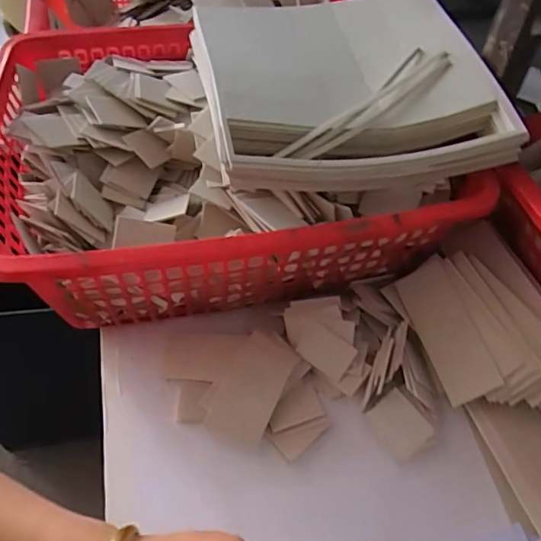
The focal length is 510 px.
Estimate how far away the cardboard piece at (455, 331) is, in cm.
52.9
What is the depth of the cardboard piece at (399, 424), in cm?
48.6
